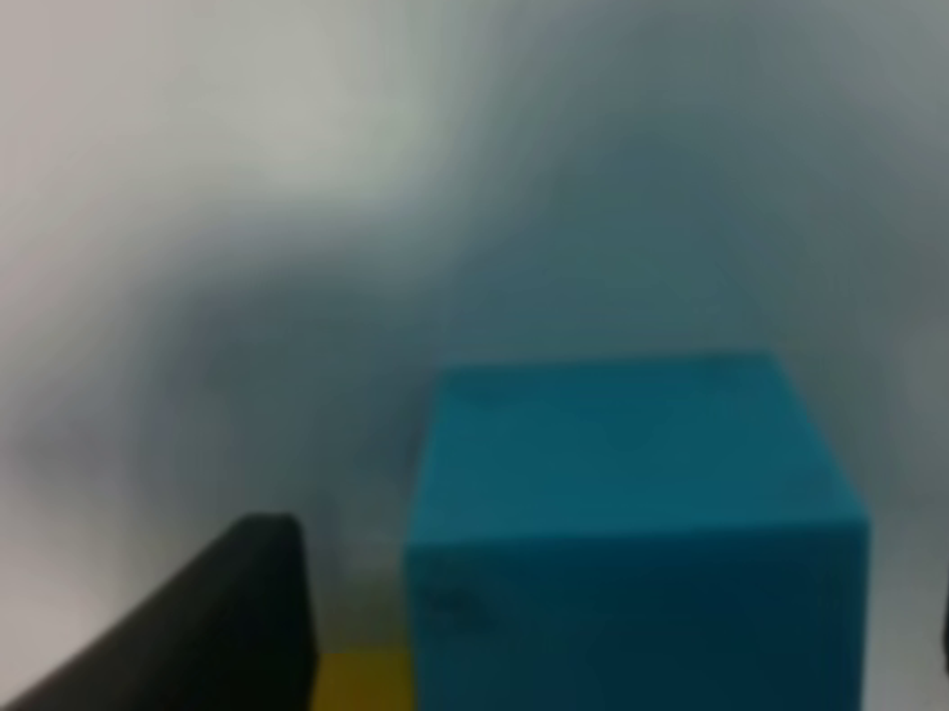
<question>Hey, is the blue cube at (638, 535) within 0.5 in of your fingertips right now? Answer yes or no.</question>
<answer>no</answer>
